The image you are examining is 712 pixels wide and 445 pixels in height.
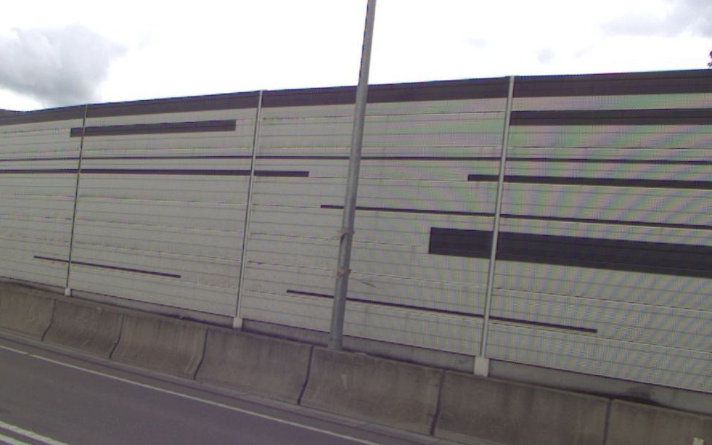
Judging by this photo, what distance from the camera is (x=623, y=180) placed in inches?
406

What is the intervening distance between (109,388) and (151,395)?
639 mm

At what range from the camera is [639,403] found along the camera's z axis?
9920 mm

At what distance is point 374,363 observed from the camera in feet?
32.9

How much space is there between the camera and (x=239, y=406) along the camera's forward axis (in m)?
9.45

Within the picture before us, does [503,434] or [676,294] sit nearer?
[503,434]

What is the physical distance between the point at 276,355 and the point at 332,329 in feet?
3.07

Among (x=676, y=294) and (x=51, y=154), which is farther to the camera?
(x=51, y=154)

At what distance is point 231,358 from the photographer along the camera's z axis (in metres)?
11.1

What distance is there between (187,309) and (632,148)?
8.00 meters

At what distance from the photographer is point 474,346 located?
35.5ft

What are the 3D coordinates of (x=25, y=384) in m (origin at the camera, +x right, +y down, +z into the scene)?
(-4.19, 1.96, 8.53)

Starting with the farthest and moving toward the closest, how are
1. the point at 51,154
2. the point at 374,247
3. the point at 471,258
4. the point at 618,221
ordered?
the point at 51,154 → the point at 374,247 → the point at 471,258 → the point at 618,221

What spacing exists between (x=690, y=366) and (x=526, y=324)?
2.07 meters

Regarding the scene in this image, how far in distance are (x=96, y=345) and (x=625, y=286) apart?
28.6ft

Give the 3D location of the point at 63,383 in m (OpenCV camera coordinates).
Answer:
(-3.91, 2.06, 9.06)

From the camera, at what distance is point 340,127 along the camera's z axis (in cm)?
1226

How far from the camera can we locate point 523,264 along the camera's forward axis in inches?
421

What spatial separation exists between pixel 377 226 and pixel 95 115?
7.48m

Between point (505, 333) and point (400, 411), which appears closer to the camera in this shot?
point (400, 411)

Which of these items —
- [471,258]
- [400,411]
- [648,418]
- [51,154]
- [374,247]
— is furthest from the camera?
[51,154]

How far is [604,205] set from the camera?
1034 centimetres

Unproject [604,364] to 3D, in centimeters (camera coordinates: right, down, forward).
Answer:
(335, 187, 1012)
